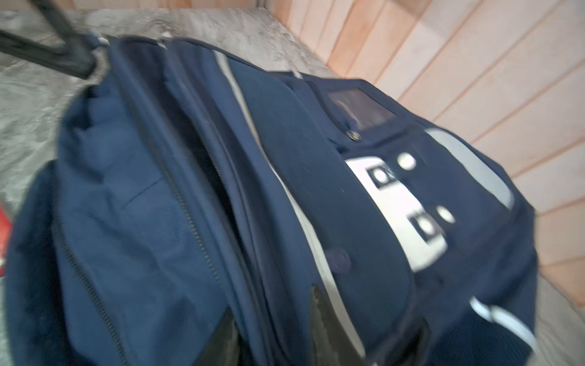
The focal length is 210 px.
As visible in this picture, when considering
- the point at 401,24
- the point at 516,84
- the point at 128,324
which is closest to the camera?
the point at 128,324

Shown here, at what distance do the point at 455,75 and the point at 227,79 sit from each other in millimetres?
407

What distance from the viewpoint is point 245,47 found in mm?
455

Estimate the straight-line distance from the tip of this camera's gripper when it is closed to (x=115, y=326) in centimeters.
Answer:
8.7

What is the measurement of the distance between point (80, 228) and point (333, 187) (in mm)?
170

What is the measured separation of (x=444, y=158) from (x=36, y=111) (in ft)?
1.721

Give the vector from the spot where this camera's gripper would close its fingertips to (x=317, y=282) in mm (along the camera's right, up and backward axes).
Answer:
(20, 3, -6)

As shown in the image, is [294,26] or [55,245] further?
[294,26]

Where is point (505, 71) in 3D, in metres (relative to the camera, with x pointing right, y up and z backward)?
(0.342, 0.152, -0.309)

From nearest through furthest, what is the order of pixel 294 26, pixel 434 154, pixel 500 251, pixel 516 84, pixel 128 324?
pixel 128 324, pixel 500 251, pixel 434 154, pixel 516 84, pixel 294 26

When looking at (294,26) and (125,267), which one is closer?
(125,267)

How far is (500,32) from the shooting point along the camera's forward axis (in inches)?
11.81

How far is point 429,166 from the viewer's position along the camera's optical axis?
0.816 feet

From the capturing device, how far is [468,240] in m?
0.195

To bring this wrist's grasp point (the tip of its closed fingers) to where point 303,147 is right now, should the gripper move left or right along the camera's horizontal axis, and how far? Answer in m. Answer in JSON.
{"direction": "right", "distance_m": 0.022}

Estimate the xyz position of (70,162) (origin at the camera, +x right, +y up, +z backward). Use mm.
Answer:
(-137, 10, -134)

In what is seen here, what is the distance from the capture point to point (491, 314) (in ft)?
0.532

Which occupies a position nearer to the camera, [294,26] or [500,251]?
[500,251]

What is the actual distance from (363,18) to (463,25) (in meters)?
0.179

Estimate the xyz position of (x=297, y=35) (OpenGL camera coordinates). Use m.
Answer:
(0.053, 0.378, -0.574)

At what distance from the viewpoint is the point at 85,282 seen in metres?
0.113

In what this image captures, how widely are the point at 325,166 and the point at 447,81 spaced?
0.357 meters

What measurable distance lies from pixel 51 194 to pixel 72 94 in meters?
0.241

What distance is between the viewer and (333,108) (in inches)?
11.68

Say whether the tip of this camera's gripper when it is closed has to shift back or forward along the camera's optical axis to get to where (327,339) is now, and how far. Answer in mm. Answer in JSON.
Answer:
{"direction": "back", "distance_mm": 30}

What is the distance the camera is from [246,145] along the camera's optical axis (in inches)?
4.99

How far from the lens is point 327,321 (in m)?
0.070
